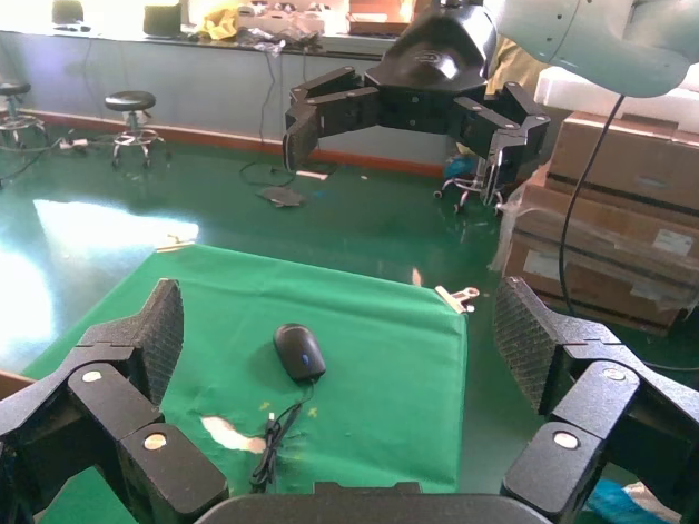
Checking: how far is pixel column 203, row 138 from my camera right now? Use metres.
3.58 meters

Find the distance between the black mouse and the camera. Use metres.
0.68 meters

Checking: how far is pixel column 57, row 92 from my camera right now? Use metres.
3.63 meters

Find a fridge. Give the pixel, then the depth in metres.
I don't see the fridge anywhere in the frame.

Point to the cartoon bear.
This photo doesn't show any cartoon bear.

